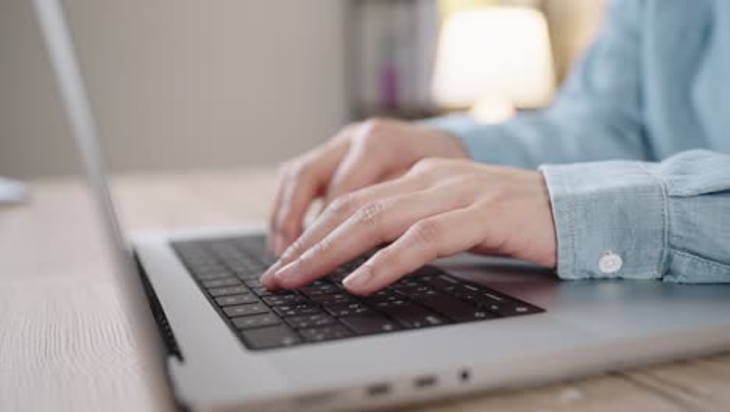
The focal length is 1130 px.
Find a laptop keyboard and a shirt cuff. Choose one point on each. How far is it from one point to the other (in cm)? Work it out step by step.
Laptop keyboard: at (331, 298), depth ≈ 48.7 cm
Shirt cuff: at (609, 220), depth ≈ 52.6 cm
Gap across the image ≈ 13.3 cm
Depth gap = 52.6 − 48.7 = 3.9 cm
Distance = √(gap across the image² + depth gap²) = √(13.3² + 3.9²) = 13.9 cm
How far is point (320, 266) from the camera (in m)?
0.511
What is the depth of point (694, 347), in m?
0.442
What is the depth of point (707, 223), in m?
0.522
